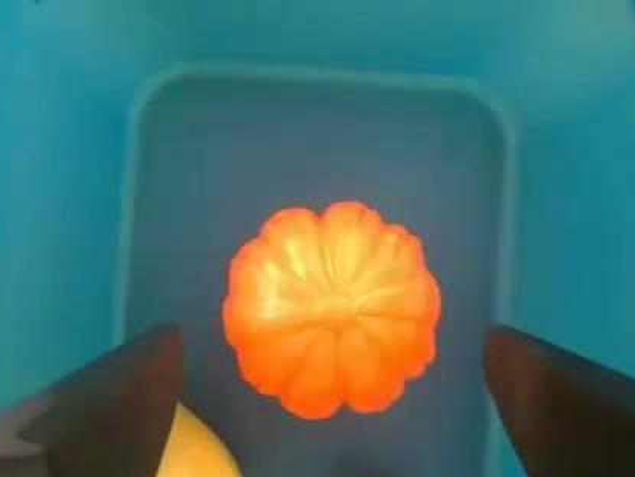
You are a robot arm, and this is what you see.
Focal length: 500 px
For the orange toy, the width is 5 centimeters.
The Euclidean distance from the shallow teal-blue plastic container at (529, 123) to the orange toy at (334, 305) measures 8 centimeters.
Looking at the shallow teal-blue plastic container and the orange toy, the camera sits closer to the orange toy.
